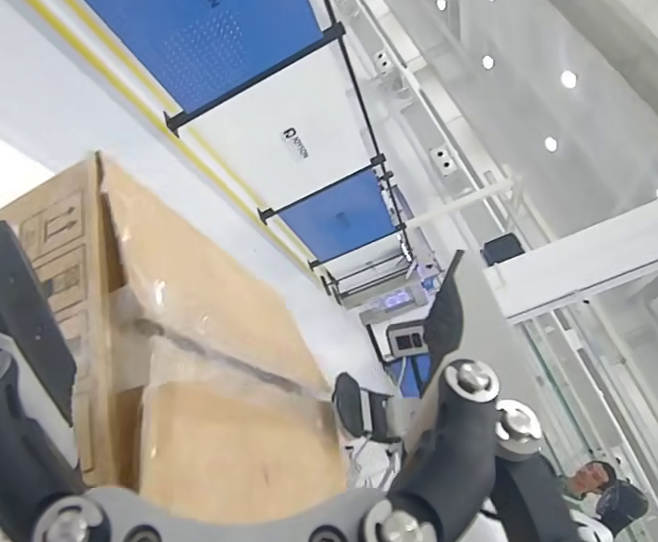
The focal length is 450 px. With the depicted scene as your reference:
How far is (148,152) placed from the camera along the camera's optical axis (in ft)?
7.048

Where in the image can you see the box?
[210,338]

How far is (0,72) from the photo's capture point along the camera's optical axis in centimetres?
123.0

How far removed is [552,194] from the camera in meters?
6.810

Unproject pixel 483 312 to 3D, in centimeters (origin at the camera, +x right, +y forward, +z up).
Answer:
(3.4, 10.9, -0.9)

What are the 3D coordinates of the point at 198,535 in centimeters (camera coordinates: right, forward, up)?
(-1.8, 6.1, -3.7)

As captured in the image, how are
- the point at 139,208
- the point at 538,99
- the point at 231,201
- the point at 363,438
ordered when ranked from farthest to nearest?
the point at 538,99 → the point at 231,201 → the point at 363,438 → the point at 139,208

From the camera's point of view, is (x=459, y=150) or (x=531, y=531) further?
(x=459, y=150)

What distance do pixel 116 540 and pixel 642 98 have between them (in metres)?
7.203

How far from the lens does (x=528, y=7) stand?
632.5cm

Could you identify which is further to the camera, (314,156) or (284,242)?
(284,242)

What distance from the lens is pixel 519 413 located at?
0.087 m

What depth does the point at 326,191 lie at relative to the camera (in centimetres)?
376.0

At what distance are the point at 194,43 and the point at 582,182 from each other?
19.898ft

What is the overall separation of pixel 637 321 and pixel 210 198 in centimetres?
643.3

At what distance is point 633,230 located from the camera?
17.955 ft

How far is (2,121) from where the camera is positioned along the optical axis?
3.856 ft

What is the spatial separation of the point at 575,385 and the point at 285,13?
646.6 cm
